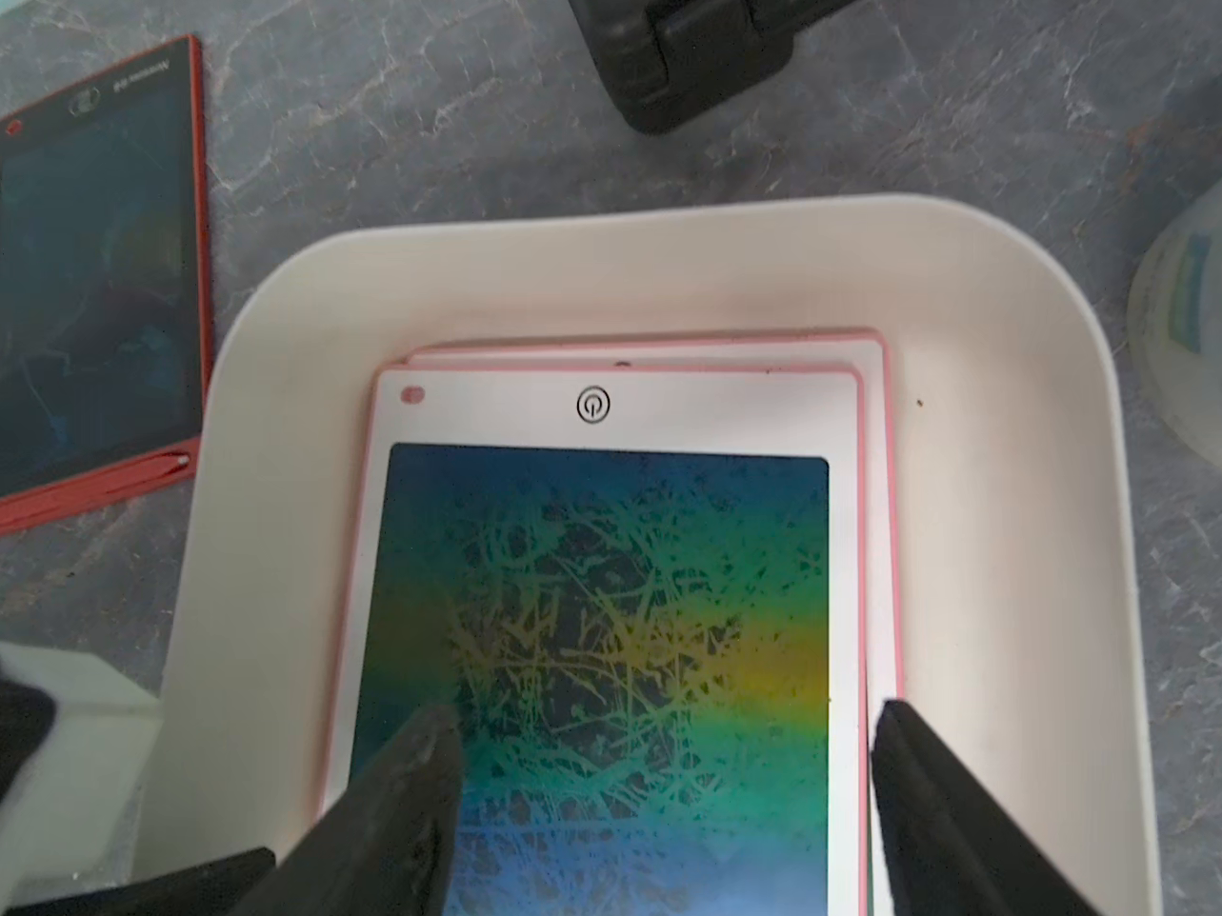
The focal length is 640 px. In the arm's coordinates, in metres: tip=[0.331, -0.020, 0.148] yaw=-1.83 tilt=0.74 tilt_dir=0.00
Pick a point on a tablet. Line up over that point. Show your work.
Tablet: pixel (604, 580)
Where the gripper would land: (756, 651)
Gap right in the image ~ -0.053 m
Gap up in the image ~ 0.020 m
Image right, in the arm's axes = (cos(yaw), sin(yaw)) = (cos(-1.83), sin(-1.83)) = (-0.256, -0.967)
Image up, in the arm's axes = (-sin(yaw), cos(yaw)) = (0.967, -0.256)
Move = gap right * image right + gap up * image up = -0.053 * (-0.256, -0.967) + 0.020 * (0.967, -0.256) = (0.033, 0.046) m
Goal = tip + move = (0.331, -0.020) + (0.033, 0.046) = (0.364, 0.026) m
Length of the move = sqrt(0.033**2 + 0.046**2) = 0.057 m
Lined up to begin with (within 0.02 m)? 0.057 >= 0.02, so no
